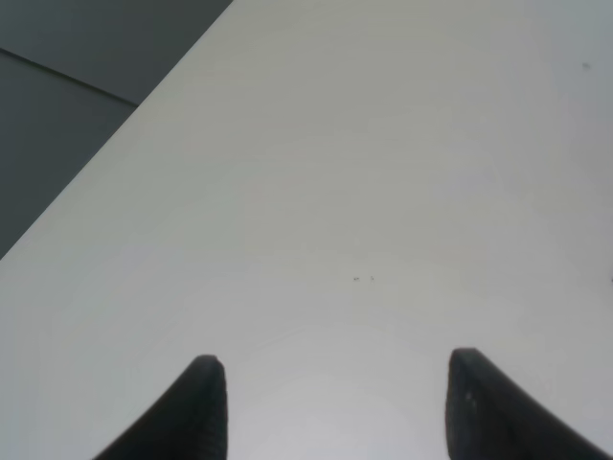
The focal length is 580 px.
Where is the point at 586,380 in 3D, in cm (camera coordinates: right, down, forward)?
(12.5, 6.8, 26.1)

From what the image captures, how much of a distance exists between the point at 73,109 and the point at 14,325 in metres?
0.178

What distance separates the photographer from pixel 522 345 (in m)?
0.273

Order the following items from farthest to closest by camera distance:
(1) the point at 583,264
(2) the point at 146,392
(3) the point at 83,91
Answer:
1. (3) the point at 83,91
2. (2) the point at 146,392
3. (1) the point at 583,264

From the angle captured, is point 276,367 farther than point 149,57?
No

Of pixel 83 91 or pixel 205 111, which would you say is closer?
pixel 205 111

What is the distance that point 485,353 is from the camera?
0.919 feet

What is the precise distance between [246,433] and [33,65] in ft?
0.967

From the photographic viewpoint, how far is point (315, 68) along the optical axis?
32.7 cm

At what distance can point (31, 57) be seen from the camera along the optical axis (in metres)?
0.410

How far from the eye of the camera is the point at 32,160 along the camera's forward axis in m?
0.487

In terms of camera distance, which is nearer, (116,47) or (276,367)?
(276,367)

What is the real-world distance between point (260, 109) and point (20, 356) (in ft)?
0.754

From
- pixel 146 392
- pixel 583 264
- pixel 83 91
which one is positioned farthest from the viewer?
pixel 83 91

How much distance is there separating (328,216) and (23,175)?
1.011 ft

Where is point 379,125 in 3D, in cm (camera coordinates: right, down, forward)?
(4.0, -5.4, 31.1)

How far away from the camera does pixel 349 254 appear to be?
0.311 meters

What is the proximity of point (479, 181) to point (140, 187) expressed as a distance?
8.06 inches

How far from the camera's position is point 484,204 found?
286 millimetres

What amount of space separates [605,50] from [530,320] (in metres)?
0.130

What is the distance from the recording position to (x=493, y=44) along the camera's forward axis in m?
0.291

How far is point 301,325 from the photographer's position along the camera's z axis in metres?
0.317

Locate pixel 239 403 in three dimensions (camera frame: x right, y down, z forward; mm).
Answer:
(-36, 99, 326)
